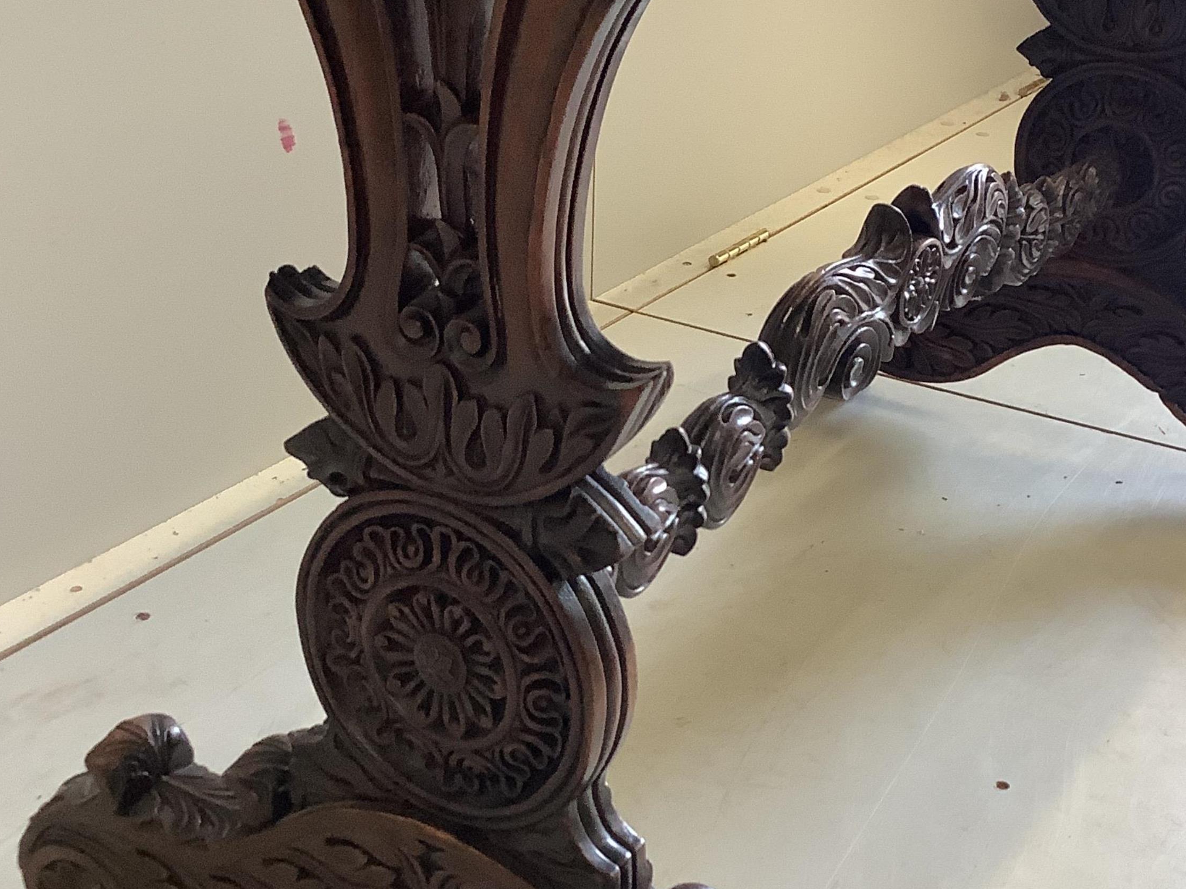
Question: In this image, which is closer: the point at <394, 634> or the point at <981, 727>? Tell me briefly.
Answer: The nearer one is the point at <394, 634>.

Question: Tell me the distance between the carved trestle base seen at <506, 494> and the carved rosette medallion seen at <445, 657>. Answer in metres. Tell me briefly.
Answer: About 0.11 meters.

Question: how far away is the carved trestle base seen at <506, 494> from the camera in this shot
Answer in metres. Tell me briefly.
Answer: 1.28 meters, roughly.

